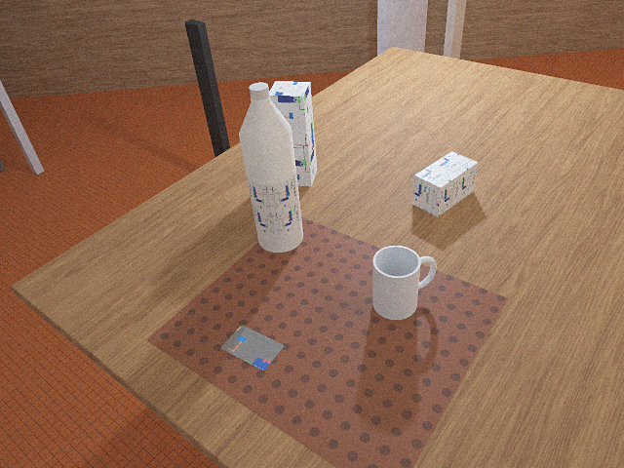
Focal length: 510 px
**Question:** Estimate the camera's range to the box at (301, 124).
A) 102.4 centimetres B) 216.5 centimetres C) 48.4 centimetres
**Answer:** A

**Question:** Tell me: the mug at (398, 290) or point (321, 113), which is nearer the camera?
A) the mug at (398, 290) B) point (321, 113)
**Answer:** A

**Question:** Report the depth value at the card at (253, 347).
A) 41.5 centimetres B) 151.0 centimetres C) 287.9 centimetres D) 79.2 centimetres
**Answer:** D

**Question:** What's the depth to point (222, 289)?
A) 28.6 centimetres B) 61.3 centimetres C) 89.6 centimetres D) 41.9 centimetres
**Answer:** C

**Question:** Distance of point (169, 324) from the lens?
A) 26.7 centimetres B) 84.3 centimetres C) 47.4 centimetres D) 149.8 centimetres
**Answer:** B

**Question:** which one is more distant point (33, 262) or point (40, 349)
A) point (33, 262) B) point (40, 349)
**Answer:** A

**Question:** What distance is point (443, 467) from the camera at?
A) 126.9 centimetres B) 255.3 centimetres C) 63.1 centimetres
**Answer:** C

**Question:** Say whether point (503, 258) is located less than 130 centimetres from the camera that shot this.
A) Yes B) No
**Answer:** A

